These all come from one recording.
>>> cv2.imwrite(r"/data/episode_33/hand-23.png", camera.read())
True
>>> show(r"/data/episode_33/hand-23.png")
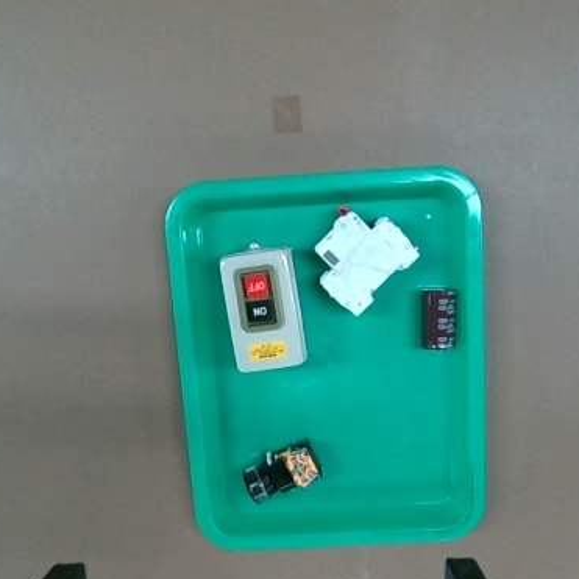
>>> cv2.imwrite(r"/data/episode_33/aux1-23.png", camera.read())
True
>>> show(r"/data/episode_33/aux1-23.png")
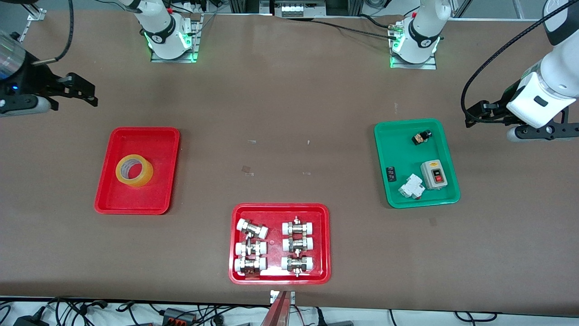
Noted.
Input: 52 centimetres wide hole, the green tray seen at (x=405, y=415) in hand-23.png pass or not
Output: Yes.
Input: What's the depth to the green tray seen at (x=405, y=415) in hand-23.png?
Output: Roughly 55.5 centimetres from the viewpoint.
